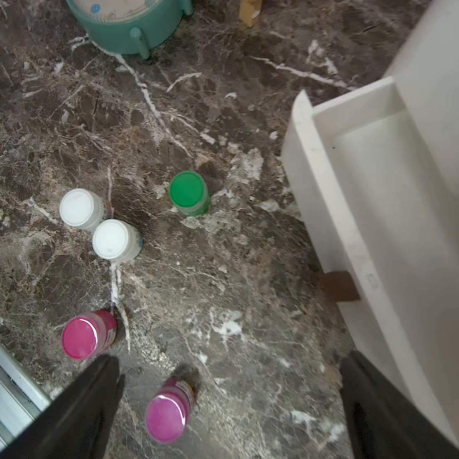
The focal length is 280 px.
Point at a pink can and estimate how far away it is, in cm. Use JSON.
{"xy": [169, 409], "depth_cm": 21.4}
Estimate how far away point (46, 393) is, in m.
0.255
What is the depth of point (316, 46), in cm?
29.9
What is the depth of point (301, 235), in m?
0.264
